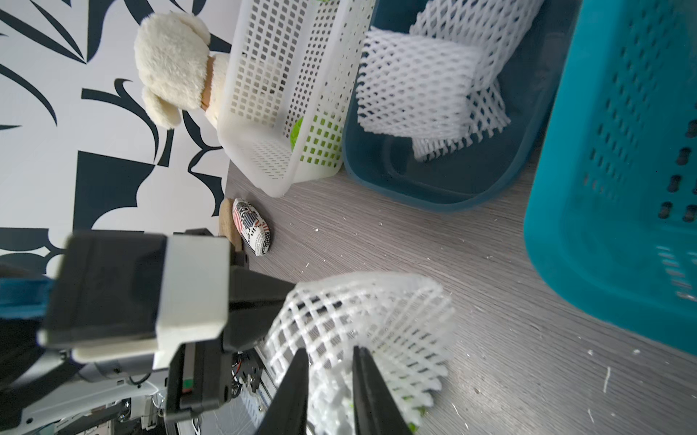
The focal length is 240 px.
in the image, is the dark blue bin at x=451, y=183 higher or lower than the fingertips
higher
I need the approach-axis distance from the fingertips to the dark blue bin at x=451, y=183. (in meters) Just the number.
0.168
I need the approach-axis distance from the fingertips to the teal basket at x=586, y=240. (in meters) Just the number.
0.038
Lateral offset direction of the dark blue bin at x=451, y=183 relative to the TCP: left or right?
right
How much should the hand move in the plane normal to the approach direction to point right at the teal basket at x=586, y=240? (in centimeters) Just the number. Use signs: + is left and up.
[-11.9, 2.7]
